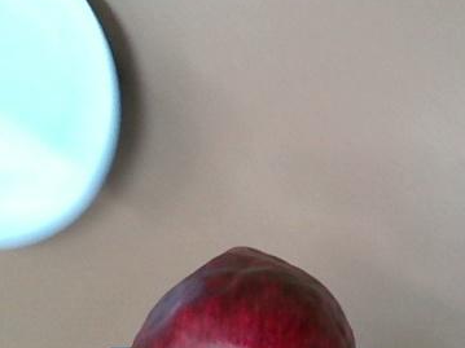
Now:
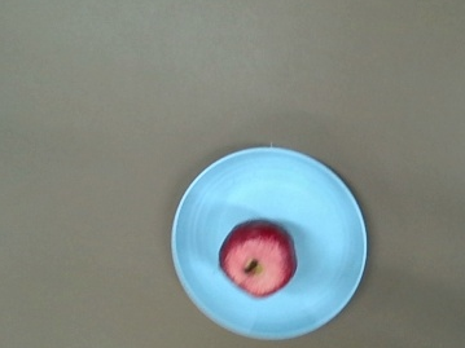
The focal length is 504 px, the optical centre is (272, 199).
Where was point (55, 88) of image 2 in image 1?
out of view
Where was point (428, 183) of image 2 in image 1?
[250, 78]
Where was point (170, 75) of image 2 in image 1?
out of view
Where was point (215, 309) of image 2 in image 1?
out of view
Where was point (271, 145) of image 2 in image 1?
out of view
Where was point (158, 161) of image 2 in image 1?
out of view
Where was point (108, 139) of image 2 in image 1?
out of view
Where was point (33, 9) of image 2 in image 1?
out of view
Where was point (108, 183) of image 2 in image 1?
out of view
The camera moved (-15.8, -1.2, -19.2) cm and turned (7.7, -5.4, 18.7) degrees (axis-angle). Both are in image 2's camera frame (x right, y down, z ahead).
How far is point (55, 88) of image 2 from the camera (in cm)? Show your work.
Match in image 1: out of view, so can't triangulate
Depth: about 53.2 cm
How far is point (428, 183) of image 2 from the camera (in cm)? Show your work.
Match in image 1: (250, 78)
Lens distortion: small
With the camera's turn undone = (250, 78) rotated by (-7.7, 5.4, -18.7) degrees = (271, 152)
Disparity in x = 271 - 428 = -157 px
Pixels from centre = 271 - 272 = -1 px
Depth = (focal length * move right - pixels from centre * move ahead) / disparity = (504 * (-15.8) - (-1) * (-19.2)) / (-157) = (-7963.2 - 19.2) / (-157) = -7982.4 / (-157) = 50.8 cm
